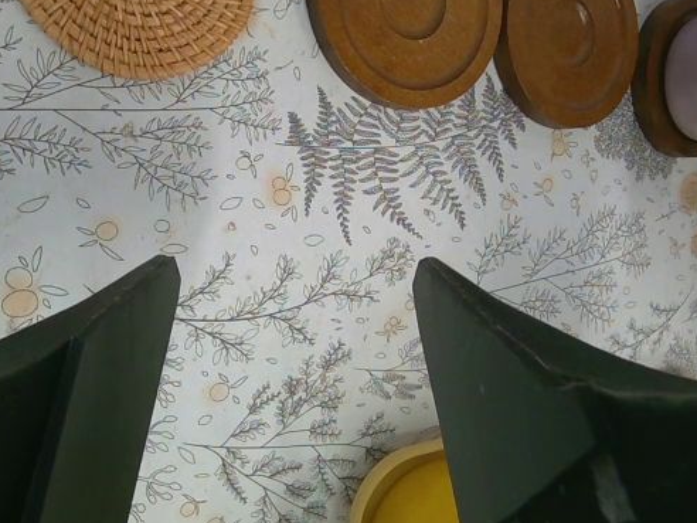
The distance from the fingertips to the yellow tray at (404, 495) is twenty centimetres.
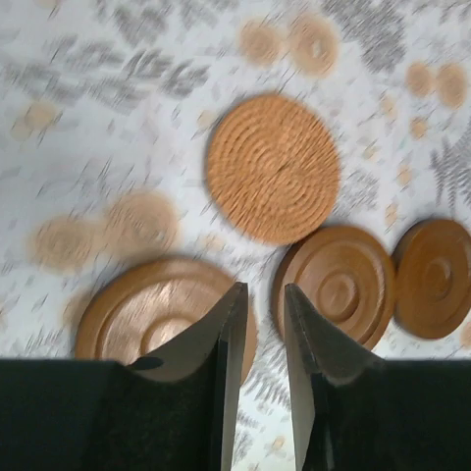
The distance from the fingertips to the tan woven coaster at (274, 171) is thirteen centimetres.
